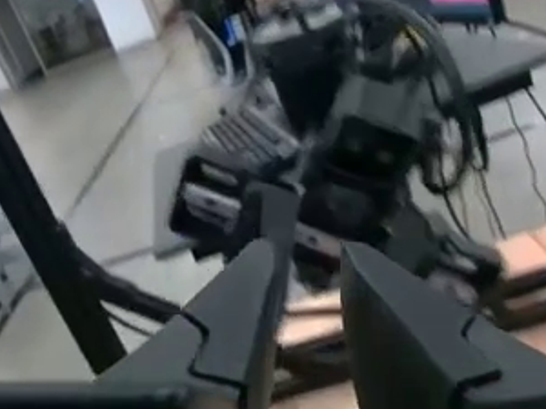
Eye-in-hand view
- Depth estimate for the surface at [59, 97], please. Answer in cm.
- 543.9 centimetres
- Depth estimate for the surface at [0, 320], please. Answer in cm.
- 305.5 centimetres
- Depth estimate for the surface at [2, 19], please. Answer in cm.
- 502.7 centimetres
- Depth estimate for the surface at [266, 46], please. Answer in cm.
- 36.8 centimetres
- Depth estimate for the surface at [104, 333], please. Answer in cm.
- 66.1 centimetres
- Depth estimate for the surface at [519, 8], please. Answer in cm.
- 499.0 centimetres
